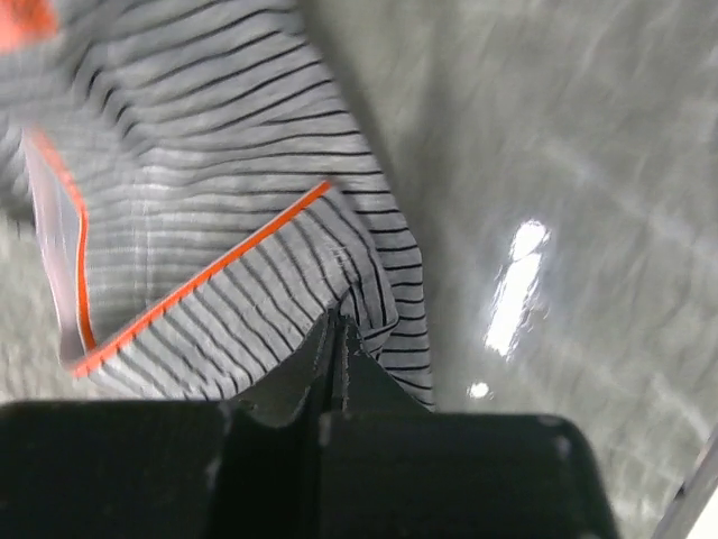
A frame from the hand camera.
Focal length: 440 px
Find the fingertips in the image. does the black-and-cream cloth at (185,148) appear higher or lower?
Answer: The black-and-cream cloth at (185,148) is higher in the image.
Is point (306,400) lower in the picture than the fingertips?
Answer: Yes.
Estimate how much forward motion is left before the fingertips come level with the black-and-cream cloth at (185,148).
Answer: 5.3 cm along the approach axis.
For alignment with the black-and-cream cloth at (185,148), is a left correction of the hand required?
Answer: Yes
